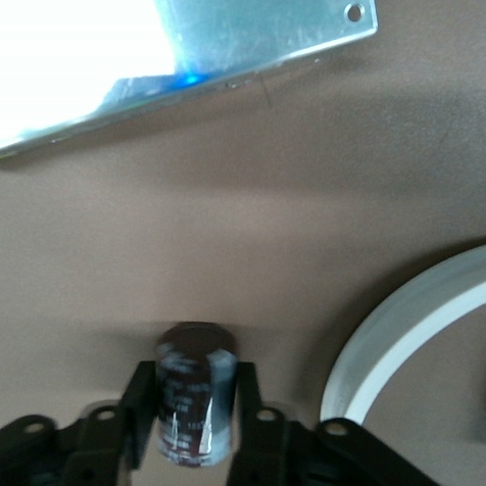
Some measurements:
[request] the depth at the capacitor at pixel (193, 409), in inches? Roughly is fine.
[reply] 5 inches
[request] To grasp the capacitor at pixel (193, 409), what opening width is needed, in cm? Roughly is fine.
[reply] 3 centimeters
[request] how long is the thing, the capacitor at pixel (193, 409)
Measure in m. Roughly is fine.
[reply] 0.05 meters
